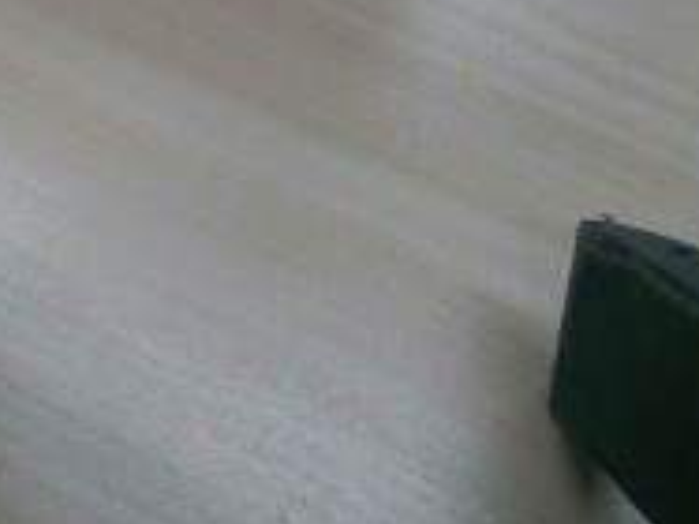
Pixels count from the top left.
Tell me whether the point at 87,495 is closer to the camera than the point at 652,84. Yes
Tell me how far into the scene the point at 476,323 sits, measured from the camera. ~0.122 m
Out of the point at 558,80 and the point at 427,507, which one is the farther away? The point at 558,80
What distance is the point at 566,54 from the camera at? ~0.147 m
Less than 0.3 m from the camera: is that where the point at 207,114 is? Yes
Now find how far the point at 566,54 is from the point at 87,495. ~0.106 m
